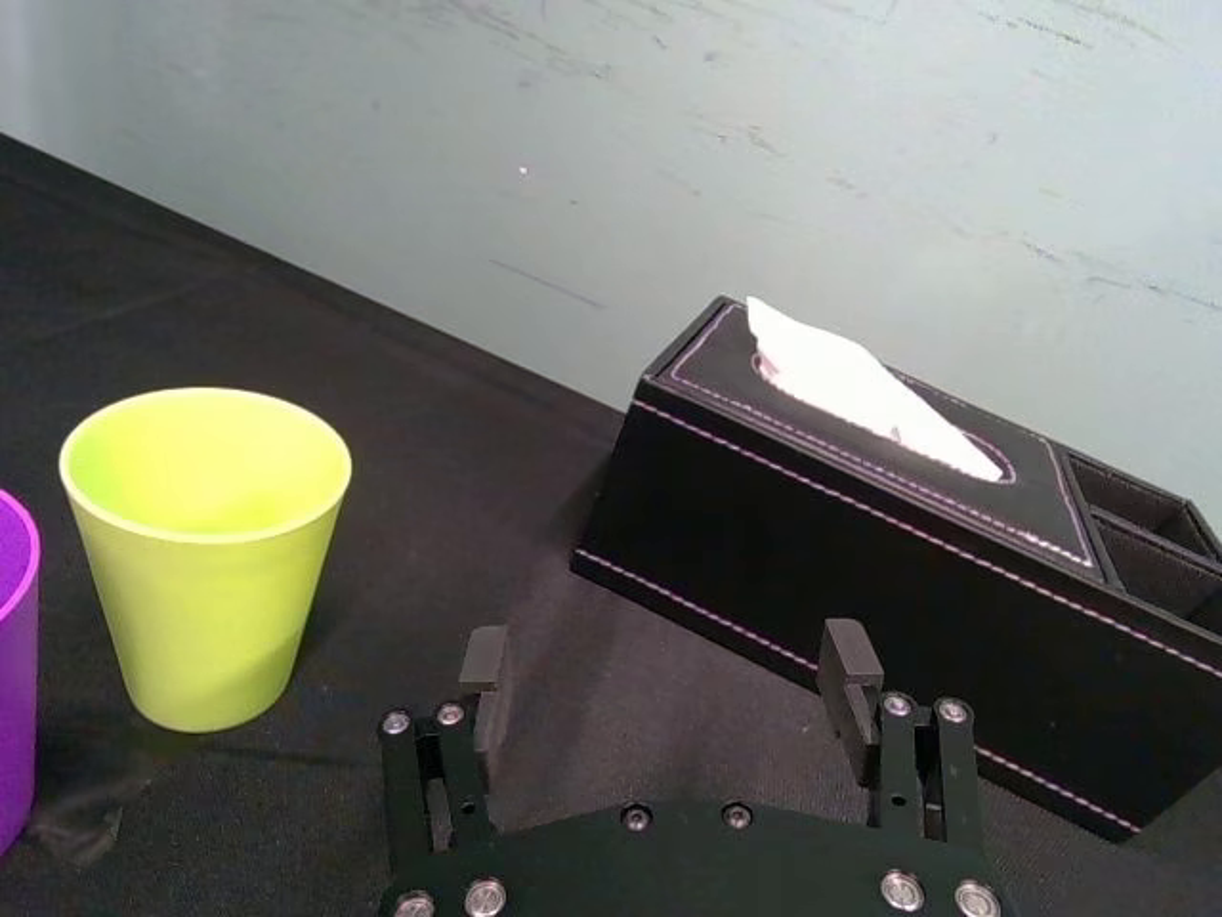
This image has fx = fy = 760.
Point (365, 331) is 0.0 inches above the table.
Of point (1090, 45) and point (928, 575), point (1090, 45) is higher.
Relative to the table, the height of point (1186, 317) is 5.3 inches.
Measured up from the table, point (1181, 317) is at 5.3 inches.
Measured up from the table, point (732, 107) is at 6.0 inches.
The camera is 8.1 inches above the table.
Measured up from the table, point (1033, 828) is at 0.0 inches.
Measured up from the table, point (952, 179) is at 6.4 inches.
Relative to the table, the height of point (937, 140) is 7.2 inches.
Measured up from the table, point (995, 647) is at 2.3 inches.
